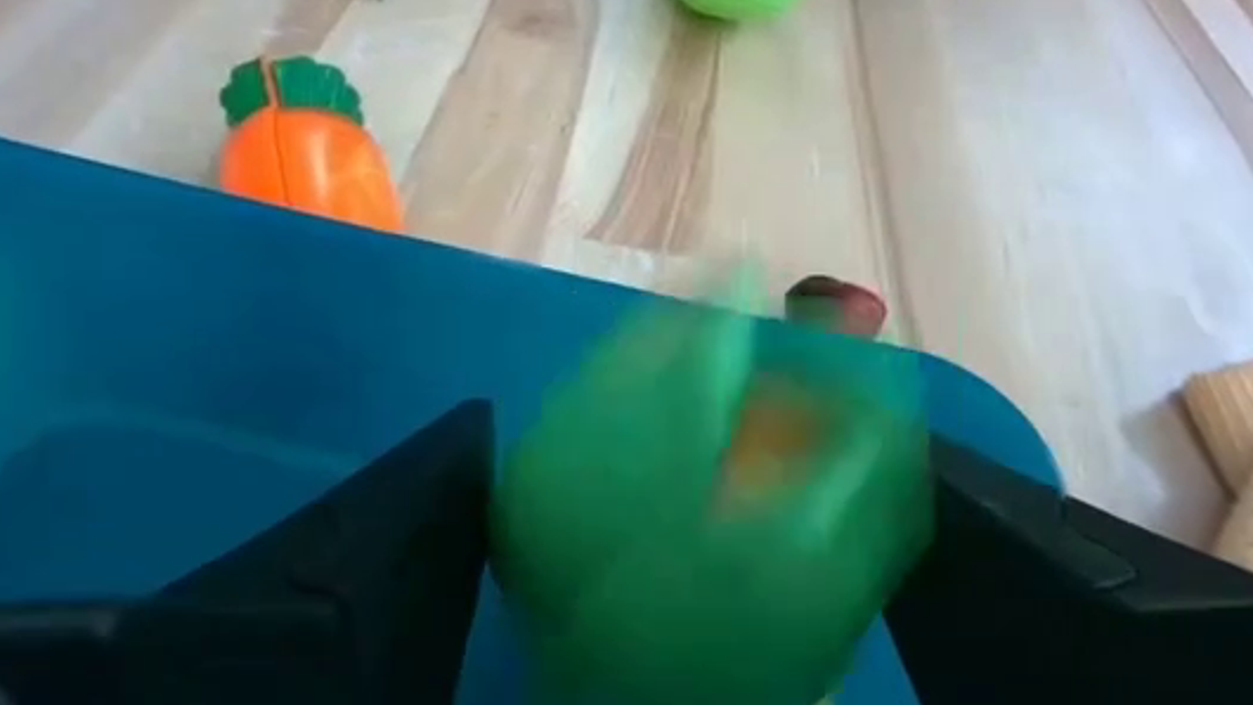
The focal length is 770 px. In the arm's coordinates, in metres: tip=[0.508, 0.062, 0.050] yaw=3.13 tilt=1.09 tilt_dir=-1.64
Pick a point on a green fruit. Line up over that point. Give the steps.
Green fruit: pixel (705, 500)
Where the gripper would land: (633, 589)
Offset right in the image: about -0.005 m, ignoring height (the point only appears right of the landing spot because of the viewpoint)
Offset up in the image: about -0.024 m, ignoring height (the point only appears above the landing spot because of the viewpoint)
Image right, in the arm's axes = (cos(yaw), sin(yaw)) = (cos(3.13), sin(3.13)) = (-1.000, 0.012)
Image up, in the arm's axes = (-sin(yaw), cos(yaw)) = (-0.012, -1.000)
Move = offset right * image right + offset up * image up = -0.005 * (-1.000, 0.012) + (-0.024) * (-0.012, -1.000) = (0.005, 0.024) m
Target = tip + move = (0.508, 0.062) + (0.005, 0.024) = (0.513, 0.086) m
Distance to move = sqrt(0.005^2 + 0.024^2) = 0.025 m
Lined up before moving (within 0.02 m)? 0.025 >= 0.02, so no
